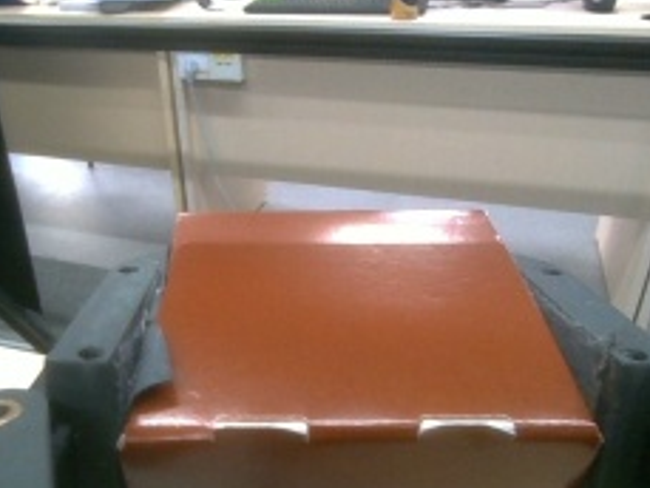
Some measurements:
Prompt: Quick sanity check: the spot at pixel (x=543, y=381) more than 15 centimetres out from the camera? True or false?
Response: false

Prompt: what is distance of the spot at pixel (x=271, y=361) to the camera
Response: 7.2 centimetres

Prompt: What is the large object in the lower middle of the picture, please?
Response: It is a shiny reddish-brown cardboard box.

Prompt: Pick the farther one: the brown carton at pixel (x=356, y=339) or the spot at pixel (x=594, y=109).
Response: the spot at pixel (x=594, y=109)

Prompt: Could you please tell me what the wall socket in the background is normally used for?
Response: Supplying electrical power

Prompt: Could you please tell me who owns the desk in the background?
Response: Sorry, I can't tell from the photo who owns the desk.

